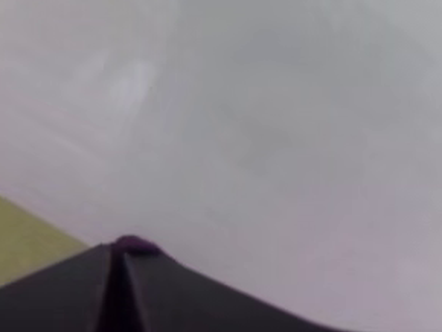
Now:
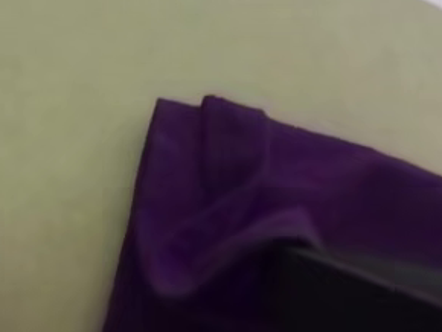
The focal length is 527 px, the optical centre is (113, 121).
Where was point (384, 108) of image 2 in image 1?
out of view
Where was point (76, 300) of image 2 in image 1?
out of view
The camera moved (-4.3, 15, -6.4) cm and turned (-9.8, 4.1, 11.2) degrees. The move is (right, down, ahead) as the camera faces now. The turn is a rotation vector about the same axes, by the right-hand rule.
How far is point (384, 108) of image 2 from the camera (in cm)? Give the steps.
Match in image 1: out of view, so can't triangulate
Estimated depth ≈ 23.8 cm
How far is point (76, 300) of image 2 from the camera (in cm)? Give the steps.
Match in image 1: out of view, so can't triangulate
Estimated depth ≈ 17.3 cm
